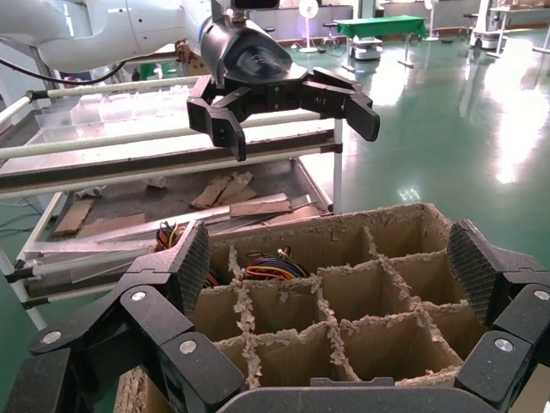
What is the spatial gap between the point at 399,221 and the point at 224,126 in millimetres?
358

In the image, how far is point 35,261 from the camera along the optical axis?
4.321ft

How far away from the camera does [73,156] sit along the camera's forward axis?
115.2 cm

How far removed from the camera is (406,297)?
0.416 metres

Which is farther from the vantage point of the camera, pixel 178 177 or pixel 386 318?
pixel 178 177

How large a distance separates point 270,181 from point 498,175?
6.416 ft

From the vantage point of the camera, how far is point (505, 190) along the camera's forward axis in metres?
2.539

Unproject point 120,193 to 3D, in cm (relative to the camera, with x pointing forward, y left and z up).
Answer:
(180.8, 71.7, 6.2)

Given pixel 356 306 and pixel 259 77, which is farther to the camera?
pixel 356 306

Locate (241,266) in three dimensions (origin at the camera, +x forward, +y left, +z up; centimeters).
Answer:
(51.6, 4.5, -8.1)

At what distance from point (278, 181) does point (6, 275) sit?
1071 mm

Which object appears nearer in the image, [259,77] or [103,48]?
[259,77]

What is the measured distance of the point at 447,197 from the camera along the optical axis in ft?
8.292

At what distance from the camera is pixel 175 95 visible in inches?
64.05

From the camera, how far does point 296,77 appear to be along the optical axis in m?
0.331

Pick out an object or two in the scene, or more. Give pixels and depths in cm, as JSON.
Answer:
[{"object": "metal rack", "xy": [150, 172], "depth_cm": 113.1}]

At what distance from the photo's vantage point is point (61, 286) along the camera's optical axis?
51.39 inches

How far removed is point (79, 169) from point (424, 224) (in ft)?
3.156
